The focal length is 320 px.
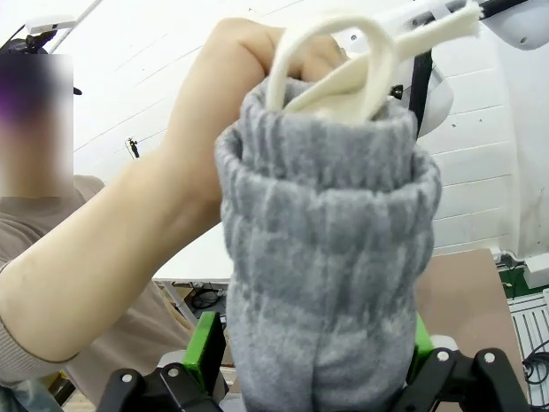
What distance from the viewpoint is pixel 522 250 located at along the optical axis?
1448 millimetres

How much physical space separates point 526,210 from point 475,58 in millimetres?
848

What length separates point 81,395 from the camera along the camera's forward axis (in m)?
1.746

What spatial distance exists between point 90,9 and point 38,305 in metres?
2.406

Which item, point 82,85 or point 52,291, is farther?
point 82,85

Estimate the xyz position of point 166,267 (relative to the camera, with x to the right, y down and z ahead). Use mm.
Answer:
(-455, 256, 1280)

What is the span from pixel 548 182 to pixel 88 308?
1898 millimetres

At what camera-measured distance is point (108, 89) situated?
76.85 inches

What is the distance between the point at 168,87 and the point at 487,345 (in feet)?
6.425

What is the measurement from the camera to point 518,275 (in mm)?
1335

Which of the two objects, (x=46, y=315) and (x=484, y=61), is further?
(x=484, y=61)

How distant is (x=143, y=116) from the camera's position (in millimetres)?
1958

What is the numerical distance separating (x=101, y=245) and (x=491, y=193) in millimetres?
1797

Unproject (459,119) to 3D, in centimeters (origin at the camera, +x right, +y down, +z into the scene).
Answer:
(91.8, -43.2, 137.3)

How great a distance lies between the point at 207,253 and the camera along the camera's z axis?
1.258 meters

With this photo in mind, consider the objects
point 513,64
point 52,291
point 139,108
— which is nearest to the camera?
point 52,291

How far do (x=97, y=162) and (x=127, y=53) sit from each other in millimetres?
944

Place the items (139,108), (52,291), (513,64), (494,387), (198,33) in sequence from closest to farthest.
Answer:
(494,387), (52,291), (513,64), (198,33), (139,108)

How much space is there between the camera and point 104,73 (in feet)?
6.243

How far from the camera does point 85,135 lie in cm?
221.1

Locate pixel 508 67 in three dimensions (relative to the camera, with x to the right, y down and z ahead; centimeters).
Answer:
(111.0, -65.6, 112.6)

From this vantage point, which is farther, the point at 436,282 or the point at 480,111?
the point at 480,111

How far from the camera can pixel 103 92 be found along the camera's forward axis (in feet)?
6.472
